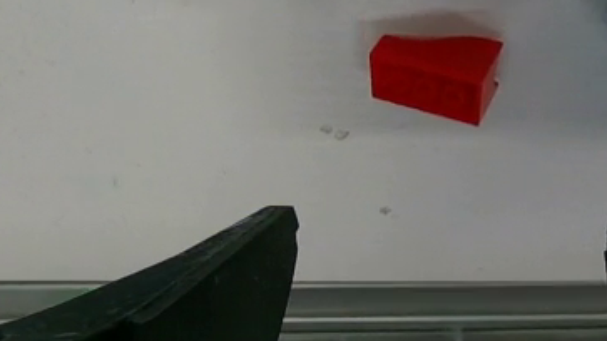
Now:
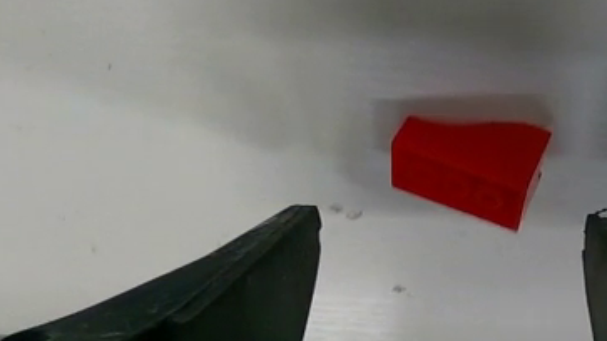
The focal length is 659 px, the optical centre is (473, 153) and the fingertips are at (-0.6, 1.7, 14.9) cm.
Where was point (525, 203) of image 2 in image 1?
[484, 97]
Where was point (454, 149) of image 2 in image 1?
[422, 56]
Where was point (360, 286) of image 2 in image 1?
[349, 211]
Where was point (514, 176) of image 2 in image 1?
[473, 72]
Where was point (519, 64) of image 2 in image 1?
out of view
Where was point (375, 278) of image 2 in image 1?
[363, 200]
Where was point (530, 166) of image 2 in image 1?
[486, 64]
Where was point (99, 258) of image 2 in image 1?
[121, 191]
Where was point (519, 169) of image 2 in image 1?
[477, 67]
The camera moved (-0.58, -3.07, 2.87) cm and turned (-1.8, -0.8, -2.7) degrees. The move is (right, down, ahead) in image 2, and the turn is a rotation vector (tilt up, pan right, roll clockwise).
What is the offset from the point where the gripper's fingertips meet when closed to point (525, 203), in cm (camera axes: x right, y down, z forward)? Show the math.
Same point in image 1: (484, 97)
Lens distortion: small
With the camera's turn undone = (484, 97) rotated by (1.8, 0.8, 2.7) degrees = (496, 77)
Parallax in y = 77 - 203 = -126 px
Pixels from centre = 77 - 153 = -76 px
Depth = (focal length * move down - pixels from centre * move ahead) / parallax = (659 * (-3.07) - (-76) * 2.87) / (-126) = (-2023.13 - (-218.12)) / (-126) = -1805.01 / (-126) = 14.3 cm
Right of the camera = (x - centre x) * depth / focal length = (525 - 473) * 14.3 / 659 = 1.1 cm
Down from the camera = (y - centre y) * depth / focal length = (203 - 153) * 14.3 / 659 = 1.1 cm
Offset = (right, down, depth) - fingertips = (1.1, 1.1, 14.3) - (-0.6, 1.7, 14.9) = (1.7, -0.6, -0.6) cm
Between the fingers? yes
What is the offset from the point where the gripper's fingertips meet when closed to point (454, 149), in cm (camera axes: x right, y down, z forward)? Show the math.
Same point in image 1: (422, 56)
Lens distortion: small
With the camera's turn undone = (422, 56) rotated by (1.8, 0.8, 2.7) degrees = (436, 33)
Parallax in y = 33 - 149 = -116 px
Pixels from centre = 33 - 153 = -120 px
Depth = (focal length * move down - pixels from centre * move ahead) / parallax = (659 * (-3.07) - (-120) * 2.87) / (-116) = (-2023.13 - (-344.4)) / (-116) = -1678.73 / (-116) = 14.5 cm
Right of the camera = (x - centre x) * depth / focal length = (454 - 473) * 14.5 / 659 = -0.4 cm
Down from the camera = (y - centre y) * depth / focal length = (149 - 153) * 14.5 / 659 = -0.1 cm
Offset = (right, down, depth) - fingertips = (-0.4, -0.1, 14.5) - (-0.6, 1.7, 14.9) = (0.2, -1.8, -0.4) cm
Between the fingers? maybe
